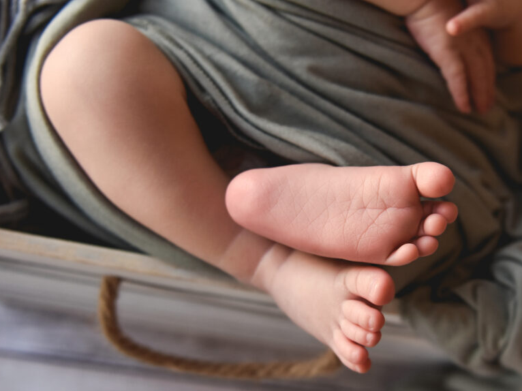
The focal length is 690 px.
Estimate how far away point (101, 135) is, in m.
0.236
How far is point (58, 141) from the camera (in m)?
0.250
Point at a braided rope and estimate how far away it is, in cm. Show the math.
Pixel: (195, 364)
Edges: (99, 320), (335, 370)
Size in pixels = sqrt((335 - 99)**2 + (370 - 320)**2) = 241 px
Real size ~ 9.5 cm
Depth = focal length * real size / size in pixels = 690 * 9.5 / 241 = 27.2 cm
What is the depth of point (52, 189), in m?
0.271
